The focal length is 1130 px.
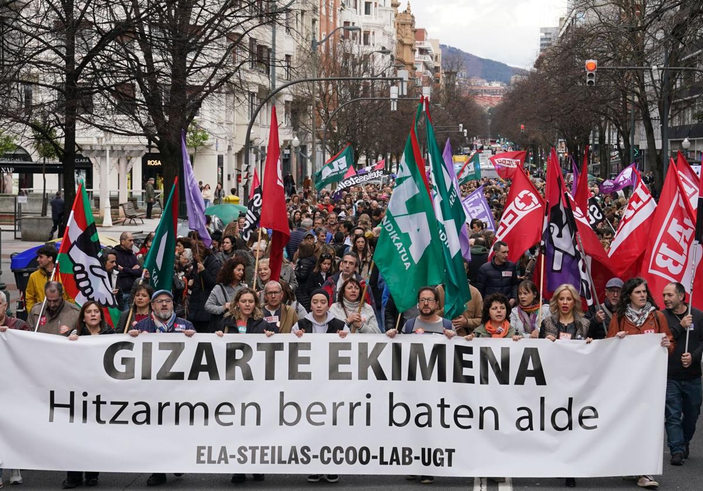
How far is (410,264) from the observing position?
29.0ft

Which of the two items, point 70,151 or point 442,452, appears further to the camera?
point 70,151

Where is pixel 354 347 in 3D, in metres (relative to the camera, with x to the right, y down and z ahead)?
(0.02, 0.71, 7.93)

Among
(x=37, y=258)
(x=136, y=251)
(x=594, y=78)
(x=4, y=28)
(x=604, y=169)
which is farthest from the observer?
(x=604, y=169)

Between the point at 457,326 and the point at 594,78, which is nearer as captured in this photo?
the point at 457,326

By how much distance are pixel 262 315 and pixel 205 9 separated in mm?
17181

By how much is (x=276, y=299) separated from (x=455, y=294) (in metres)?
1.43

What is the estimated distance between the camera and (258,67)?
4272 cm

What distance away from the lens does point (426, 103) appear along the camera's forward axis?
10.3 meters

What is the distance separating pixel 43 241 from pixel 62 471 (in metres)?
24.0

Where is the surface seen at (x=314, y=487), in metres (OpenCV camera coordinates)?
(-0.25, 1.66, 7.76)

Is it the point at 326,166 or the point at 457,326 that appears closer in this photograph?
the point at 457,326

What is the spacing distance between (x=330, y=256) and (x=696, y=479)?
5735mm

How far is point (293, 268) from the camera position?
1362 centimetres

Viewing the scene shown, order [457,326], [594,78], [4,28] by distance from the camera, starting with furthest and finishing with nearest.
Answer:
[594,78] > [4,28] > [457,326]

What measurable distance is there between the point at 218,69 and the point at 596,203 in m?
11.5

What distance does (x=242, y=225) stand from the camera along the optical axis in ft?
59.6

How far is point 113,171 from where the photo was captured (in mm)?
51875

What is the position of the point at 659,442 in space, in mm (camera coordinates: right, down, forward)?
(2105, 1350, 7750)

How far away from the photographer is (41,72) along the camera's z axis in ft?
74.8

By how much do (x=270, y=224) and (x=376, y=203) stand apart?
16.6 m

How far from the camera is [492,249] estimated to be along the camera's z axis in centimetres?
1216

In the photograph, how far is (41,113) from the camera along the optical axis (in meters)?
21.1
